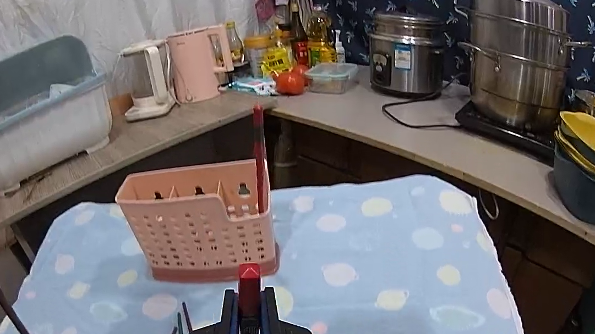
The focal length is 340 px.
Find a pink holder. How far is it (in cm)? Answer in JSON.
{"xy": [194, 221], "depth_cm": 40.2}
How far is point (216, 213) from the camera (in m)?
0.39
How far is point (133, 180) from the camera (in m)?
0.44
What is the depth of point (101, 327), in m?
0.42
